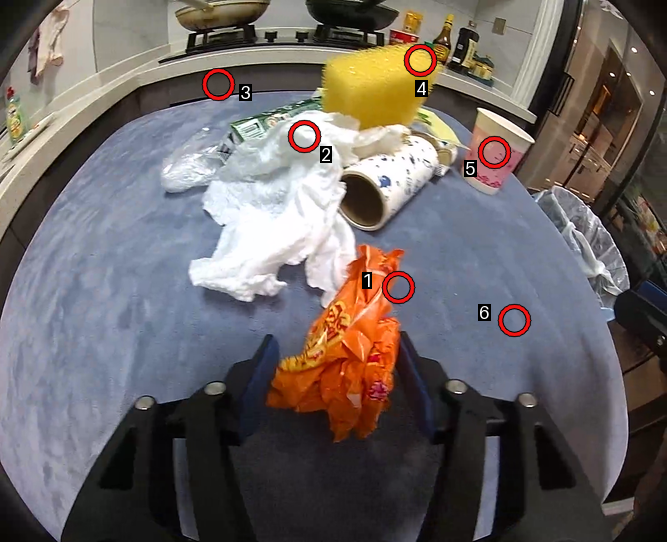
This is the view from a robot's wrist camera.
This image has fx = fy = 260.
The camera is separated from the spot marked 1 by 15.7 cm.
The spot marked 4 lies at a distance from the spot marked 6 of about 19.3 cm.
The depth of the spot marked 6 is 15.1 cm.
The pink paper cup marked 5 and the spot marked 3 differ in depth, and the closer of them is the pink paper cup marked 5.
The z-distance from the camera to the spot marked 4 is 12.0 cm.
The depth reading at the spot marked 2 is 13.0 cm.
